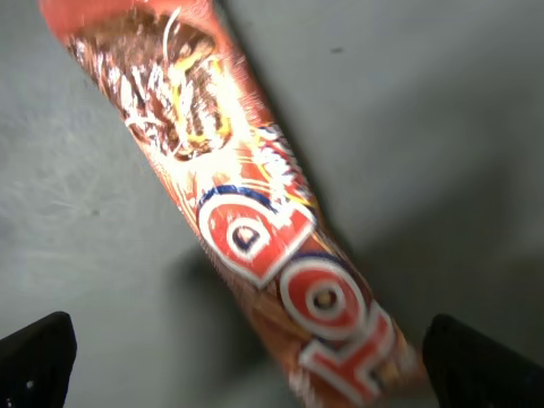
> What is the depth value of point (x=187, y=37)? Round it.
12 cm
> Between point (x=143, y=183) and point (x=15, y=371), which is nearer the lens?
point (x=15, y=371)
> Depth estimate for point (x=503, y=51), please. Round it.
14 cm
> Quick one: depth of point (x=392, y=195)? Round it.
15 cm
